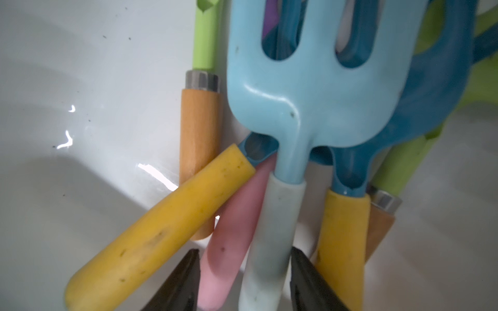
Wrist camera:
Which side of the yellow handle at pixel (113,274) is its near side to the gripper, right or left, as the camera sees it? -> right
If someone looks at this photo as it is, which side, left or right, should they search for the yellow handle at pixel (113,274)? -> left
